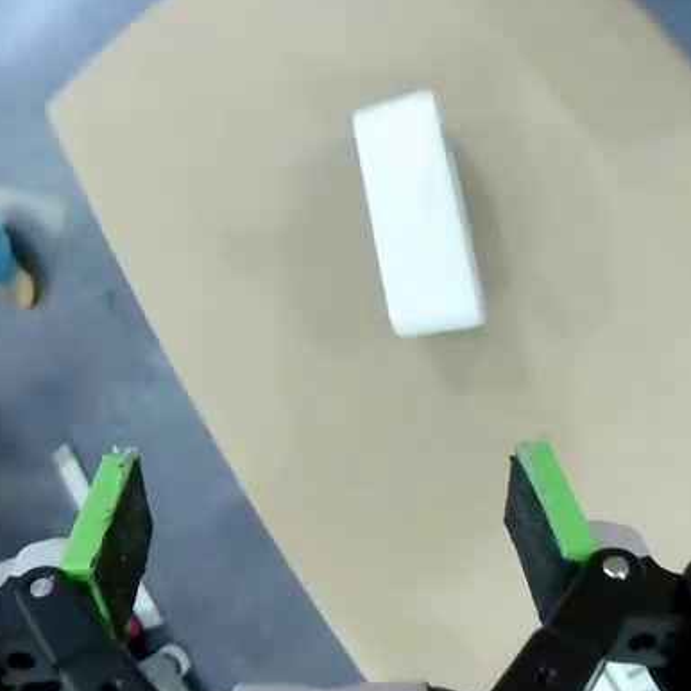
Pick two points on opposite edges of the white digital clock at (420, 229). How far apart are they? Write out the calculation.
Actual size ≈ 13.2 cm
Endpoints: (395, 99), (441, 331)
Size in the image = √((441 - 395)² + (331 - 99)²) = 237 px
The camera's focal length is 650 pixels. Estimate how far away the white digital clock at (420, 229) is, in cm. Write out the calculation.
Depth = focal length × actual size / size in the image = 650 × 13.2 / 237 = 36.2 cm
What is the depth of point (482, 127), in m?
0.41
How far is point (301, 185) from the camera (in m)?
0.44
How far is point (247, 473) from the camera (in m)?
0.44
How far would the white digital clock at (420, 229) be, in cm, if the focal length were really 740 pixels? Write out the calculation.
Depth = focal length × actual size / size in the image = 740 × 13.2 / 237 = 41.2 cm
